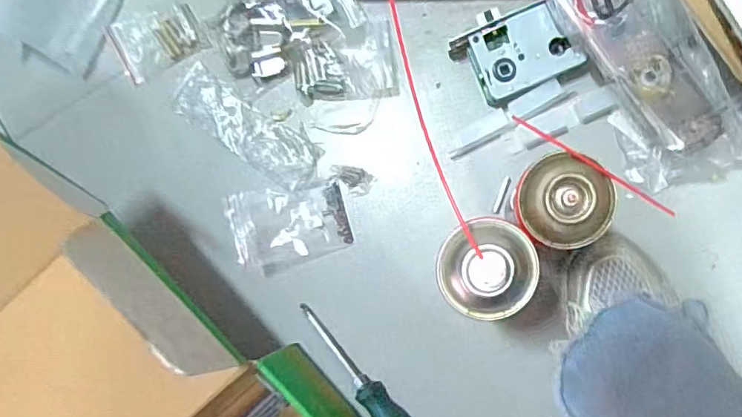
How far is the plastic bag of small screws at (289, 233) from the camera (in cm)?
48.9
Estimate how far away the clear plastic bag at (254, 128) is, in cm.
50.1
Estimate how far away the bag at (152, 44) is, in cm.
50.4
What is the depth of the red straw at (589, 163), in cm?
33.7
